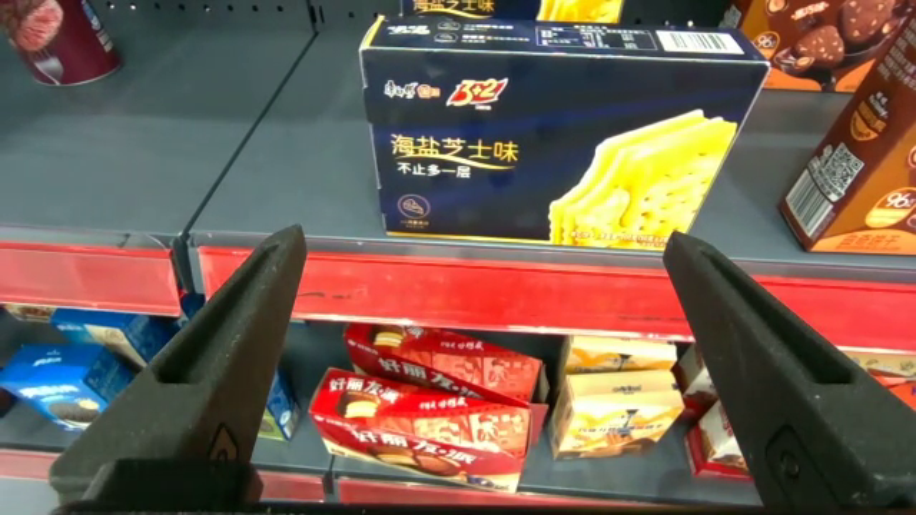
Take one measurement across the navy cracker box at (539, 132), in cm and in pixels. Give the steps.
True size ≈ 15.2 cm
Edges: (372, 126), (732, 141)
Size in the image = √((732 − 372)² + (141 − 126)²) = 360 px
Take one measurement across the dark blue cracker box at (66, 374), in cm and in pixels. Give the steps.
True size ≈ 8.9 cm
Edges: (42, 412), (86, 345)
Size in the image = √((86 − 42)² + (412 − 345)²) = 80 px
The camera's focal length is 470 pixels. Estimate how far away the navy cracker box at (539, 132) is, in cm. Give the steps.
Depth = focal length × true size / size in the image = 470 × 15.2 / 360 = 19.8 cm
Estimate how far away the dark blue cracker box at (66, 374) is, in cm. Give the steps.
Depth = focal length × true size / size in the image = 470 × 8.9 / 80 = 52.3 cm
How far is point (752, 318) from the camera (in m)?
0.089
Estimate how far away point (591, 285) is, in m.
0.240
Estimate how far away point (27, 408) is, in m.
0.613
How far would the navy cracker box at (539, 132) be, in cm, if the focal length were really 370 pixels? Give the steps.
Depth = focal length × true size / size in the image = 370 × 15.2 / 360 = 15.6 cm
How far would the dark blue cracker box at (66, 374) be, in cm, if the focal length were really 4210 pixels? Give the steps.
Depth = focal length × true size / size in the image = 4210 × 8.9 / 80 = 468.4 cm
